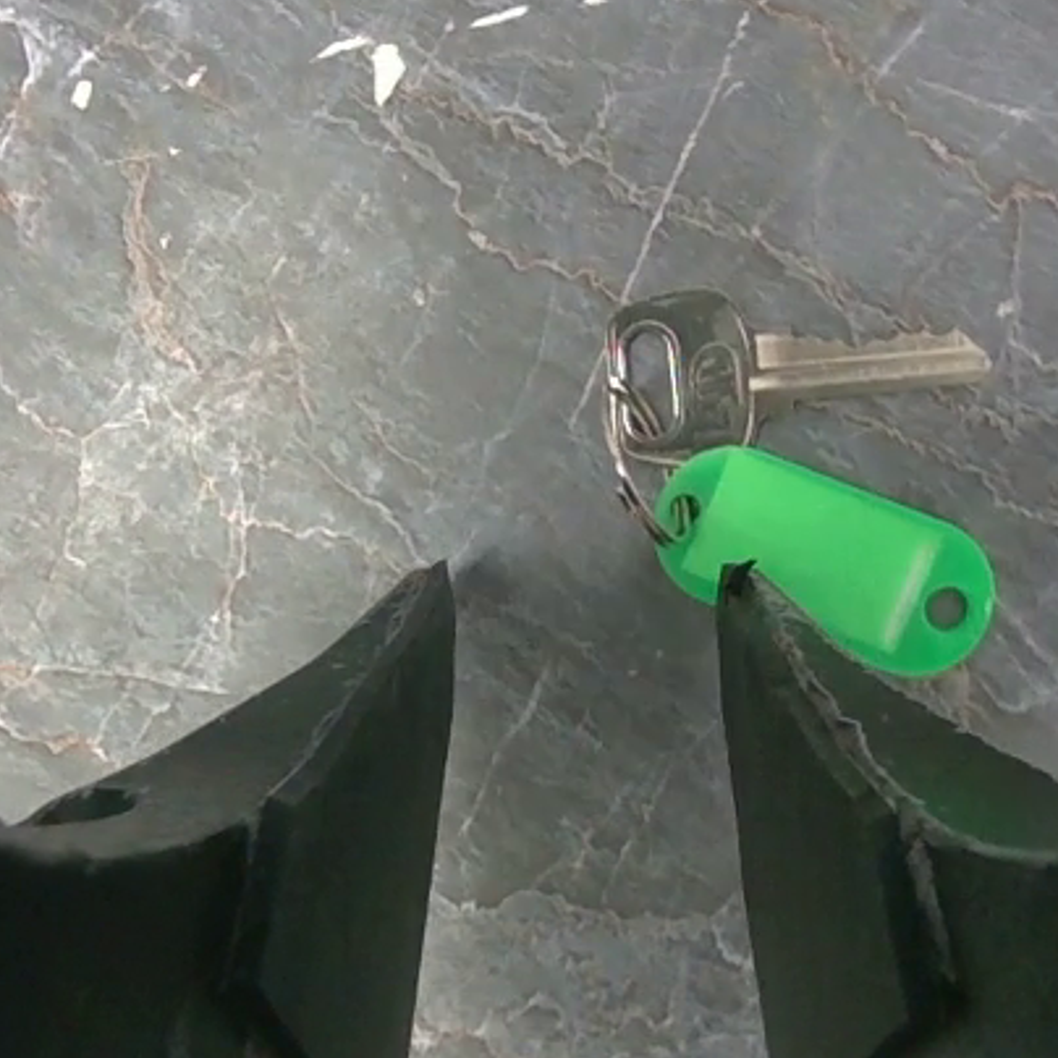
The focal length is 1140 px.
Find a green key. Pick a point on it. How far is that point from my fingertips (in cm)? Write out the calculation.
Where the fingertips would meet: pixel (584, 592), depth ≈ 15.0 cm
Green key: pixel (883, 572), depth ≈ 15.3 cm
Forward = object depth − fingertip depth = 15.3 − 15.0 = 0.3 cm
Right of the fingertips ≈ 4.0 cm
Down from the fingertips ≈ -0.2 cm
Total distance = √(forward² + right² + down²) = √(0.3² + 4.0² + (-0.2)²) = 4.0 cm
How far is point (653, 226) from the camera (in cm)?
15.7
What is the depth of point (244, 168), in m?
0.156
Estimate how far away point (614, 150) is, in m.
0.156
